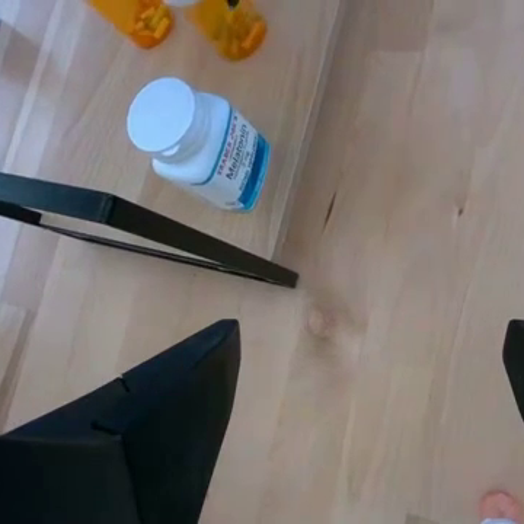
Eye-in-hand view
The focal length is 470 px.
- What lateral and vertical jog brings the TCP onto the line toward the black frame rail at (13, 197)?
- left: 12.8cm; up: 2.0cm
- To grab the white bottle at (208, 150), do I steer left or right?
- left
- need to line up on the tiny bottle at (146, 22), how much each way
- left: 14.2cm; up: 10.6cm
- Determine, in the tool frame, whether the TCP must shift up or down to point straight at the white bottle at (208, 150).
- up
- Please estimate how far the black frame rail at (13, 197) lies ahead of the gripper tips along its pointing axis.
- approx. 7.7cm
